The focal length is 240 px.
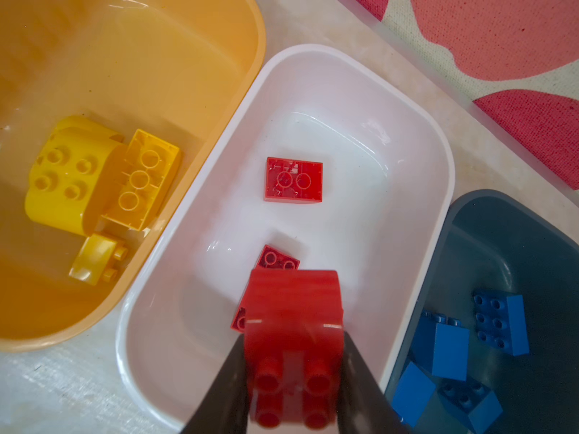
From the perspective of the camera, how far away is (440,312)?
23.9 centimetres

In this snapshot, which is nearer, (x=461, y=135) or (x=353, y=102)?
(x=353, y=102)

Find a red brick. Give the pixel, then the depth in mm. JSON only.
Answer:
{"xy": [292, 297], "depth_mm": 82}

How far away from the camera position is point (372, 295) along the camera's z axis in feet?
0.66

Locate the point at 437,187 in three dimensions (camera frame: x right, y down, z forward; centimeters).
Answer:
(11.5, -2.2, 18.7)

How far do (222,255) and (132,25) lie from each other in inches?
7.91

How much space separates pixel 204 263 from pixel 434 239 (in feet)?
0.57

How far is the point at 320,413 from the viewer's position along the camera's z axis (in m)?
0.08

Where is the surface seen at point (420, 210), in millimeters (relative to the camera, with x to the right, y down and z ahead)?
(105, -5, 194)

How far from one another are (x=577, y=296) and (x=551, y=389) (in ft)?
0.25

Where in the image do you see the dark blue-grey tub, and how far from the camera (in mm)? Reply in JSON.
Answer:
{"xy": [542, 232], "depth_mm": 200}

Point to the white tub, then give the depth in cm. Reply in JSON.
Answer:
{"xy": [316, 75], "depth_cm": 18.6}

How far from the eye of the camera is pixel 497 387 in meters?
0.24

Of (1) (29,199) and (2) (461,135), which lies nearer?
(1) (29,199)

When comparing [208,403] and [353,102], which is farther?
[353,102]

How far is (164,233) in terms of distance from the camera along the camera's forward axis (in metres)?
0.14

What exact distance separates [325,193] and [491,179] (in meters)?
0.20

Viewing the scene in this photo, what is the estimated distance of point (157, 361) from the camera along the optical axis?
154 mm

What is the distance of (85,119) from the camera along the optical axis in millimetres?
184

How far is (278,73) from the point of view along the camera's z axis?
0.556 feet
